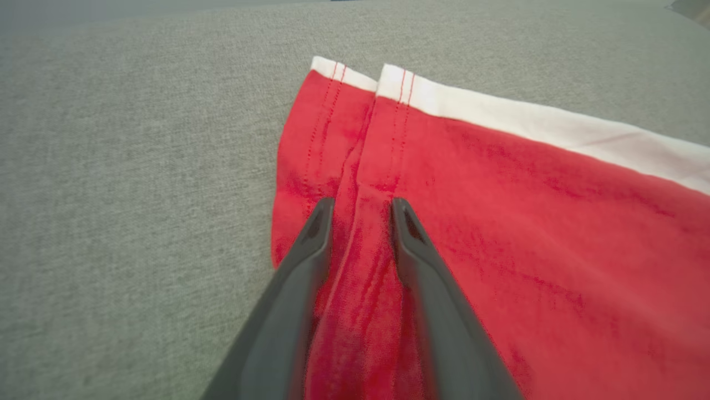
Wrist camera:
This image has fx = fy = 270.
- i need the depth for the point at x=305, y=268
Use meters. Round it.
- 0.07 meters
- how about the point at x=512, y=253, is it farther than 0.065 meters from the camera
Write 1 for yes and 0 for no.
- 1
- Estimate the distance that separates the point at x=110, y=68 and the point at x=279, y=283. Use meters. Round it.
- 0.15 meters
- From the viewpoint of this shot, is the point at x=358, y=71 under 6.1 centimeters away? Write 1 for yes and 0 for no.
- 0
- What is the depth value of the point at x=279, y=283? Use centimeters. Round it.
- 7 centimeters
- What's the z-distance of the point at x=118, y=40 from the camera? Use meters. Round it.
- 0.14 meters
